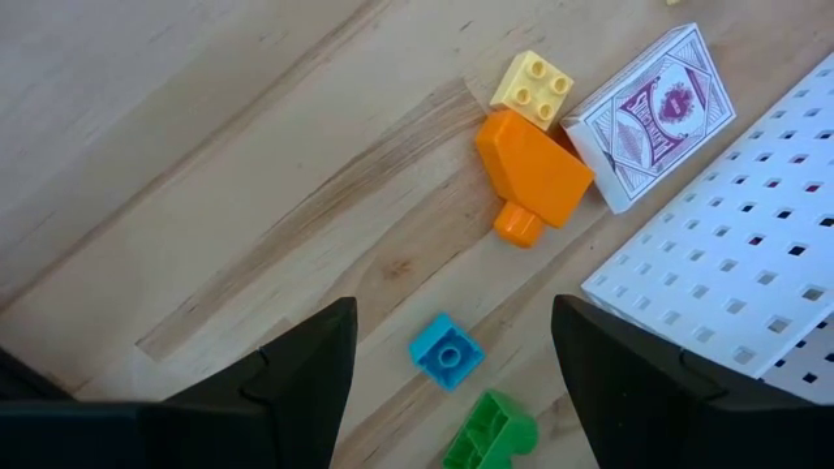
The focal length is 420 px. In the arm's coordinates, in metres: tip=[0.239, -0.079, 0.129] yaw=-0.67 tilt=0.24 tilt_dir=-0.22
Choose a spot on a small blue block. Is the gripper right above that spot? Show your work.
Small blue block: at (447, 353)
Spot straight below the gripper: (385, 213)
Error right in the picture ≈ 0.033 m
Error up in the picture ≈ -0.084 m
Picture right, in the arm's axes = (cos(yaw), sin(yaw)) = (cos(-0.67), sin(-0.67)) = (0.784, -0.621)
Picture up, in the arm's axes = (-sin(yaw), cos(yaw)) = (0.621, 0.784)
Move = error right × picture right + error up × picture up = 0.033 × (0.784, -0.621) + (-0.084) × (0.621, 0.784) = (-0.026, -0.086) m
New position = tip + move = (0.239, -0.079) + (-0.026, -0.086) = (0.213, -0.165) m
Length of the move = √((-0.026)² + (-0.086)²) = 0.090 m
Lined up (within 0.02 m)? 0.090 ≥ 0.02, so no
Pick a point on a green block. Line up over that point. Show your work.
Green block: at (499, 431)
Spot straight below the gripper: (385, 213)
Error right in the picture ≈ 0.065 m
Error up in the picture ≈ -0.139 m
Picture right, in the arm's axes = (cos(yaw), sin(yaw)) = (cos(-0.67), sin(-0.67)) = (0.784, -0.621)
Picture up, in the arm's axes = (-sin(yaw), cos(yaw)) = (0.621, 0.784)
Move = error right × picture right + error up × picture up = 0.065 × (0.784, -0.621) + (-0.139) × (0.621, 0.784) = (-0.035, -0.149) m
New position = tip + move = (0.239, -0.079) + (-0.035, -0.149) = (0.204, -0.228) m
Length of the move = √((-0.035)² + (-0.149)²) = 0.153 m
Already lined up (within 0.02 m)? 0.153 ≥ 0.02, so no
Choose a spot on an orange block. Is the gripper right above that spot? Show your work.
Orange block: at (540, 177)
Spot straight below the gripper: (385, 213)
Error right in the picture ≈ 0.080 m
Error up in the picture ≈ 0.021 m
Picture right, in the arm's axes = (cos(yaw), sin(yaw)) = (cos(-0.67), sin(-0.67)) = (0.784, -0.621)
Picture up, in the arm's axes = (-sin(yaw), cos(yaw)) = (0.621, 0.784)
Move = error right × picture right + error up × picture up = 0.080 × (0.784, -0.621) + 0.021 × (0.621, 0.784) = (0.076, -0.033) m
New position = tip + move = (0.239, -0.079) + (0.076, -0.033) = (0.315, -0.112) m
Length of the move = √(0.076² + (-0.033)²) = 0.083 m
Lined up (within 0.02 m)? 0.083 ≥ 0.02, so no
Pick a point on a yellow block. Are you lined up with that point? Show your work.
Yellow block: at (534, 86)
Spot straight below the gripper: (385, 213)
Error right in the picture ≈ 0.080 m
Error up in the picture ≈ 0.070 m
Picture right, in the arm's axes = (cos(yaw), sin(yaw)) = (cos(-0.67), sin(-0.67)) = (0.784, -0.621)
Picture up, in the arm's axes = (-sin(yaw), cos(yaw)) = (0.621, 0.784)
Move = error right × picture right + error up × picture up = 0.080 × (0.784, -0.621) + 0.070 × (0.621, 0.784) = (0.106, 0.005) m
New position = tip + move = (0.239, -0.079) + (0.106, 0.005) = (0.345, -0.074) m
Length of the move = √(0.106² + 0.005²) = 0.106 m
Lined up (within 0.02 m)? 0.106 ≥ 0.02, so no
